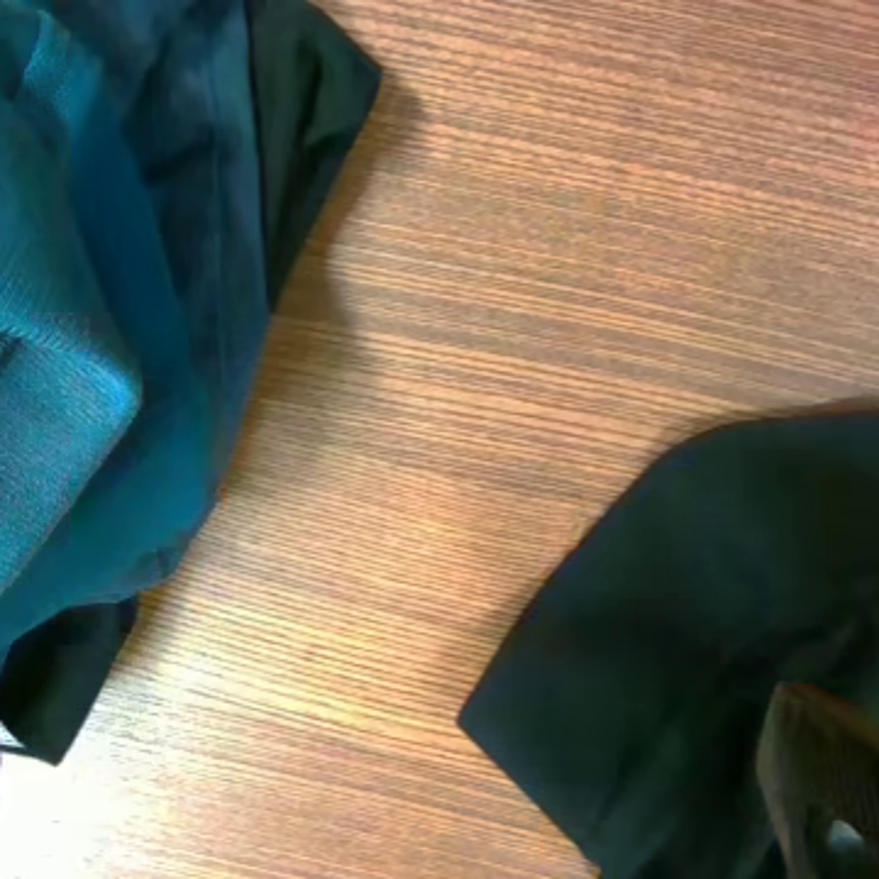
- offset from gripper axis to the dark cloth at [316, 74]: 1.8cm to the left; 6.7cm up
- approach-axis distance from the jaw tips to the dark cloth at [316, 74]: 16.5cm
